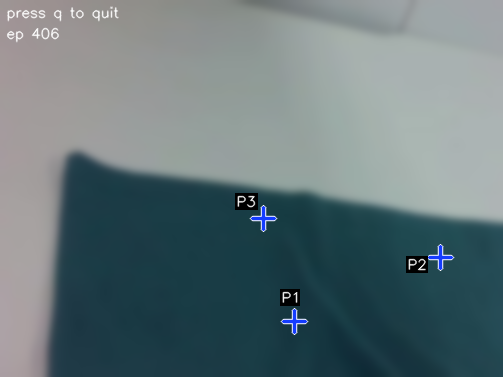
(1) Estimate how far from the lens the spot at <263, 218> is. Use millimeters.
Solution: 444 mm
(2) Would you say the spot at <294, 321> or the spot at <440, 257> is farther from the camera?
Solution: The spot at <440, 257>
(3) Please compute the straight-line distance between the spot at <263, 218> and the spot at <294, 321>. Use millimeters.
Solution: 85 mm
